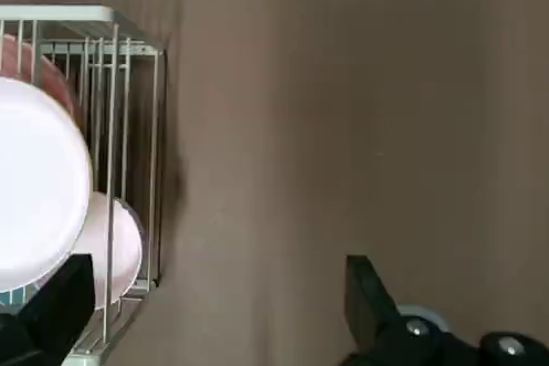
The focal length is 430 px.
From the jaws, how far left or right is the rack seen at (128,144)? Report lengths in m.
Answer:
left by 0.146 m
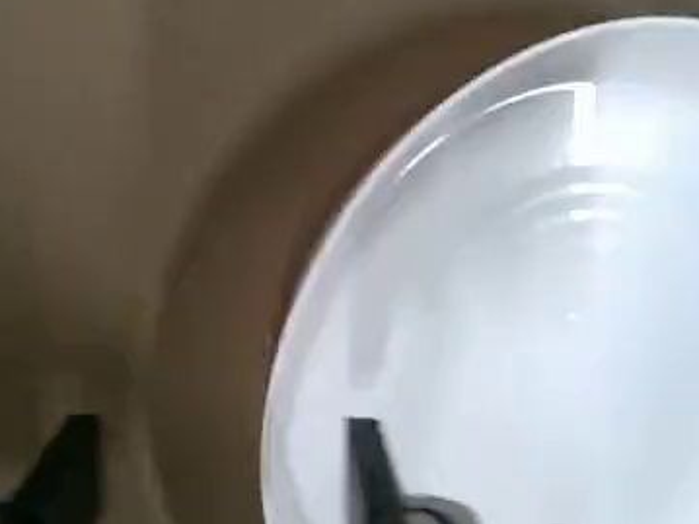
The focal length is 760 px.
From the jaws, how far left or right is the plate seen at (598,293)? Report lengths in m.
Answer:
right by 0.089 m
